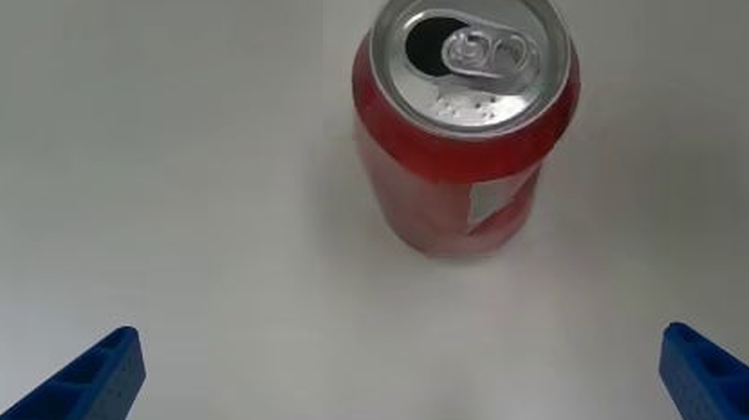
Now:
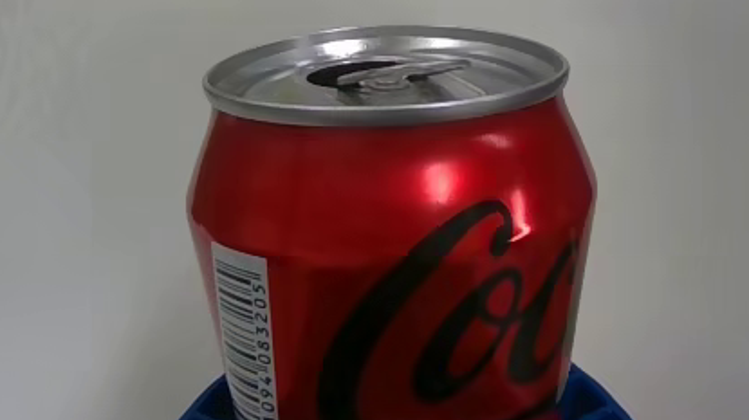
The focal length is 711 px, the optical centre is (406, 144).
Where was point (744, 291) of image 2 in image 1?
[596, 17]
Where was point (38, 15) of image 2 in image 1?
out of view
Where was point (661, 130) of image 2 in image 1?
out of view
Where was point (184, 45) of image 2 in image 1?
out of view
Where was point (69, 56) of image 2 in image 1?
out of view
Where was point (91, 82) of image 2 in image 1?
[41, 1]
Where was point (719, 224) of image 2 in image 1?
out of view
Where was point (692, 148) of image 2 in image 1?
out of view
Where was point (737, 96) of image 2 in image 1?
out of view
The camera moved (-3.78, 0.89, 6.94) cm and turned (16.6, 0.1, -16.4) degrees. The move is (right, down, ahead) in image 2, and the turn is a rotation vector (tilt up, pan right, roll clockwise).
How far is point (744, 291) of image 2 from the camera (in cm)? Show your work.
Match in image 1: (596, 17)
Lens distortion: small
With the camera's turn undone = (596, 17) rotated by (-16.6, -0.1, 16.4) degrees = (594, 281)
Disparity in x = 594 − 744 = -150 px
Pixels from centre = 594 − 406 = 188 px
Depth = (focal length × move right − pixels from centre × move ahead) ÷ disparity = (711 × (-3.78) − 188 × 6.94) ÷ (-150) = (-2687.58 − 1304.72) ÷ (-150) = -3992.3 ÷ (-150) = 26.6 cm
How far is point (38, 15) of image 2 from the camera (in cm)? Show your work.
Match in image 1: out of view, so can't triangulate
Depth by eye ≈ 31.3 cm
